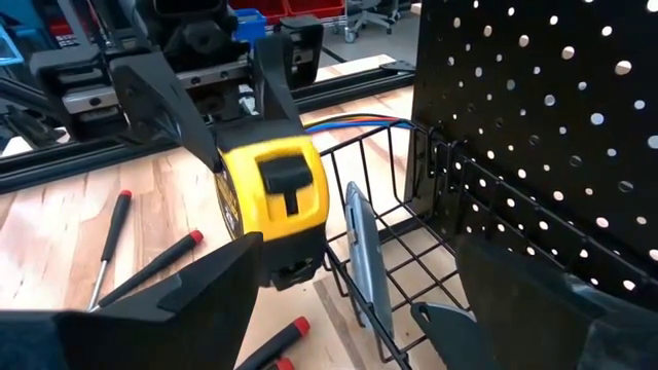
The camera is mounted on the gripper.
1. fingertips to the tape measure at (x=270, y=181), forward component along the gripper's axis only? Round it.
6 cm
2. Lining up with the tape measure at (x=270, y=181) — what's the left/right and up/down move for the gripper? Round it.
Left by 4 cm, up by 0 cm
